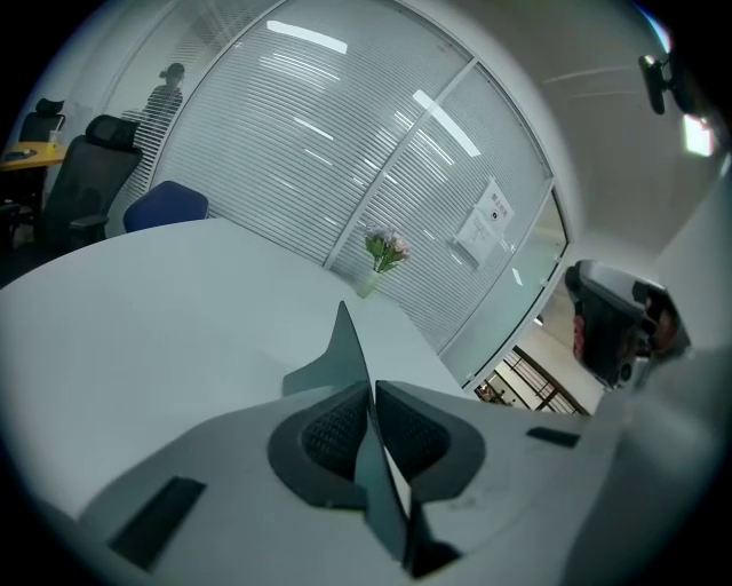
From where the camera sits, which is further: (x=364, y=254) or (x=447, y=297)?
(x=447, y=297)

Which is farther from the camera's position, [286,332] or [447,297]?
[447,297]

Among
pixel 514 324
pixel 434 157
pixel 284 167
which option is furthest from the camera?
pixel 514 324

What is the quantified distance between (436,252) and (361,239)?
1.409ft

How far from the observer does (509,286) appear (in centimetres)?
120.4

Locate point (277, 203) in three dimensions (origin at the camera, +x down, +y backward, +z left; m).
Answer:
(-0.402, -0.655, 0.395)

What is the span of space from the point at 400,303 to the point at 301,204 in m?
0.745

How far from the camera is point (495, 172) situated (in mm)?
764

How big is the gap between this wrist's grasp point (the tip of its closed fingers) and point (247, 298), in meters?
0.324

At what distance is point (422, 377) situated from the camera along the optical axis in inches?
16.37

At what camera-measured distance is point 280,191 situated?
0.638 meters

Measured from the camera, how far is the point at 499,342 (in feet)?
5.015

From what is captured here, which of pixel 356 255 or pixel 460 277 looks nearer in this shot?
pixel 356 255

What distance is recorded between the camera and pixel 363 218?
767 mm

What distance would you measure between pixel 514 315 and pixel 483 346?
1.477 ft

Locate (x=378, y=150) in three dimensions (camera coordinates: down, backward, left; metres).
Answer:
(-0.650, -0.641, -0.050)

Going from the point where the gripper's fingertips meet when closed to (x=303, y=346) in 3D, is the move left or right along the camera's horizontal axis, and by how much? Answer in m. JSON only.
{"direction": "left", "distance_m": 0.122}

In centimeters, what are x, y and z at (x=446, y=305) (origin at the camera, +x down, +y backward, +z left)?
(7.4, -109.1, -53.6)

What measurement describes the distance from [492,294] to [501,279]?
13.3cm

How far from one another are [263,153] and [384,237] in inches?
25.44

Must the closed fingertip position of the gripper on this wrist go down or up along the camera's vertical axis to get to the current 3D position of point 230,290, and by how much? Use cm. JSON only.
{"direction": "up", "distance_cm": 6.1}

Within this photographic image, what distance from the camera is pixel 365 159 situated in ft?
2.140

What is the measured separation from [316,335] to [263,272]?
0.252 metres

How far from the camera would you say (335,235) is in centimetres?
77.7

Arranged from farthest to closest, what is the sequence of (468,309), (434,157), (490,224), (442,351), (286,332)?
(442,351) > (468,309) > (490,224) > (434,157) > (286,332)

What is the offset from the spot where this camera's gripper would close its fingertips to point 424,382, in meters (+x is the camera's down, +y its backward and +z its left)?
(0.173, -0.286, -0.139)

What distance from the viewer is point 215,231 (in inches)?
17.97
